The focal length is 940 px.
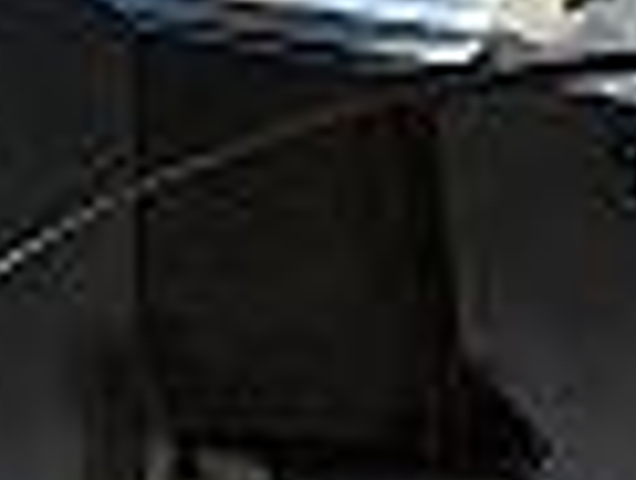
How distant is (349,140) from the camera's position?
592 mm

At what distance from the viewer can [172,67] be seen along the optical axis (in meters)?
0.544

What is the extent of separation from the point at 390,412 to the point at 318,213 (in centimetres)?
12.0

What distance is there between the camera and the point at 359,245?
1.850ft

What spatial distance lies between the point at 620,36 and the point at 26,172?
0.523 meters

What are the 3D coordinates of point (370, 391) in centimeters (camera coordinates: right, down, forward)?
(2.7, 8.4, 53.0)

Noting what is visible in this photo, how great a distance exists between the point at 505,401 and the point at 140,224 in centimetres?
22.0

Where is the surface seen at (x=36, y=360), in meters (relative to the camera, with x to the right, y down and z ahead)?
(-0.125, 0.053, 0.404)

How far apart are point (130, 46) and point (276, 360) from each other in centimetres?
18.1

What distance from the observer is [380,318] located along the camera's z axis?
0.552 meters

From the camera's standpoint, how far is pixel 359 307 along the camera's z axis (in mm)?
547

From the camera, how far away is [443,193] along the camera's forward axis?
1.858 feet

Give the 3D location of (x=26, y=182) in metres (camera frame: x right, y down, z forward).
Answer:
(-0.137, -0.028, 0.427)

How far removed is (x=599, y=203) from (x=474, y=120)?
9.8 centimetres

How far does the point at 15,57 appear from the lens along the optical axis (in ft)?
1.461

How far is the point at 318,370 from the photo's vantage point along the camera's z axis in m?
0.516

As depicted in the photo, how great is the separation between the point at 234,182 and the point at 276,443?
156mm

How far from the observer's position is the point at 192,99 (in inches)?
21.40
